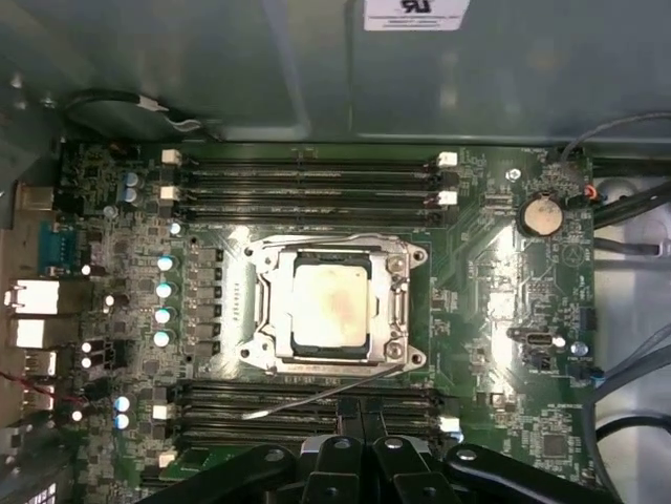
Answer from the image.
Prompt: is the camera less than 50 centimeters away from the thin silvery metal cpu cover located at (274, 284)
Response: yes

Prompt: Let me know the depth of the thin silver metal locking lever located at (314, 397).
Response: 22.5 centimeters

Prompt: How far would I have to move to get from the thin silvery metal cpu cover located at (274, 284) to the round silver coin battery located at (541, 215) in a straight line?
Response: 14.9 centimeters

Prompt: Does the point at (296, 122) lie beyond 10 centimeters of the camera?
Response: yes

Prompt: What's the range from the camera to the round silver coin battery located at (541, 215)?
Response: 22.3 centimeters

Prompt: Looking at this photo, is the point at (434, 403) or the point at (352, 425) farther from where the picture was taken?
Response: the point at (434, 403)

